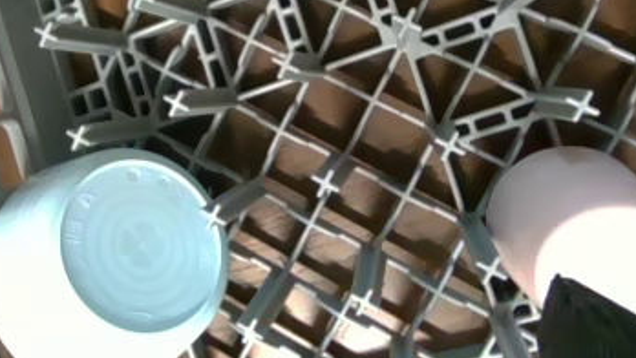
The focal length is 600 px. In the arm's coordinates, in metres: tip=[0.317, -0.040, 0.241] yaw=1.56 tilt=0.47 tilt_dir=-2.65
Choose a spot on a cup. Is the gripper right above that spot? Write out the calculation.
Cup: at (583, 227)
Going straight down, the gripper lands at: (363, 171)
Offset right in the picture ≈ 0.086 m
Offset up in the picture ≈ -0.008 m
Picture right, in the arm's axes = (cos(yaw), sin(yaw)) = (cos(1.56), sin(1.56)) = (0.011, 1.000)
Picture up, in the arm's axes = (-sin(yaw), cos(yaw)) = (-1.000, 0.011)
Move = offset right * picture right + offset up * picture up = 0.086 * (0.011, 1.000) + (-0.008) * (-1.000, 0.011) = (0.009, 0.086) m
New position = tip + move = (0.317, -0.040) + (0.009, 0.086) = (0.326, 0.046) m
Distance to move = sqrt(0.009^2 + 0.086^2) = 0.086 m
Lined up (within 0.02 m)? 0.086 >= 0.02, so no
